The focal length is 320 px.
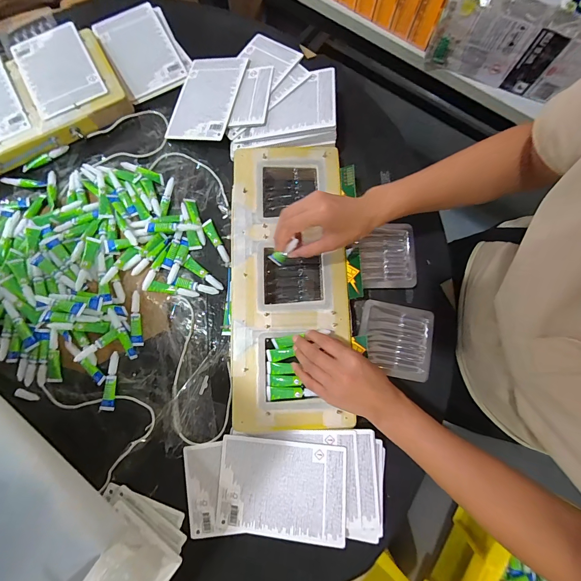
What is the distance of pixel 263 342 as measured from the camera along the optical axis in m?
0.449

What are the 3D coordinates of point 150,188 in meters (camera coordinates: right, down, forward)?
(-0.233, -0.169, 0.525)

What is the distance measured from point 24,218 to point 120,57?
33.3 cm

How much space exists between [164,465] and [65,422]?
161mm

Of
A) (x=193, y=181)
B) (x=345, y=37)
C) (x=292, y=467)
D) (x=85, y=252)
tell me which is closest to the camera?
(x=292, y=467)

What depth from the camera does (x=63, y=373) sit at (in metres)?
0.470

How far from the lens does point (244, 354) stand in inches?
17.55

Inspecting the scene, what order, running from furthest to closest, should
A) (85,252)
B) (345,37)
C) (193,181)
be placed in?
(345,37) > (193,181) > (85,252)

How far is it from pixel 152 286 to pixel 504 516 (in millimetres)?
512

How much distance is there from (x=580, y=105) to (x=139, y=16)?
0.705 m

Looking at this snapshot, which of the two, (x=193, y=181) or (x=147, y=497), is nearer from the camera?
(x=147, y=497)

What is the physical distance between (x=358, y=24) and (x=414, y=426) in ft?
2.317

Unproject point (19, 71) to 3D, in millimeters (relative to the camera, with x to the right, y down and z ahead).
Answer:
(-459, -371, 537)

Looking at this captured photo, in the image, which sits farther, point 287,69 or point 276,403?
point 287,69

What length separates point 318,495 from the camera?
0.404 meters

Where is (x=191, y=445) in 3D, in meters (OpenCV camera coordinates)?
(-0.141, 0.220, 0.450)

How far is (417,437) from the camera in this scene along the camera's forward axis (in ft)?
1.189

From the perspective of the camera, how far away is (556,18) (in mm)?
459

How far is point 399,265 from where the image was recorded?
1.624 ft

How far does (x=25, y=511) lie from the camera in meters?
0.296

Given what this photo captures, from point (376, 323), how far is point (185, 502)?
36.9 cm

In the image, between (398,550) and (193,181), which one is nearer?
(193,181)

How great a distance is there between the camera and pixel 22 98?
1.716 ft
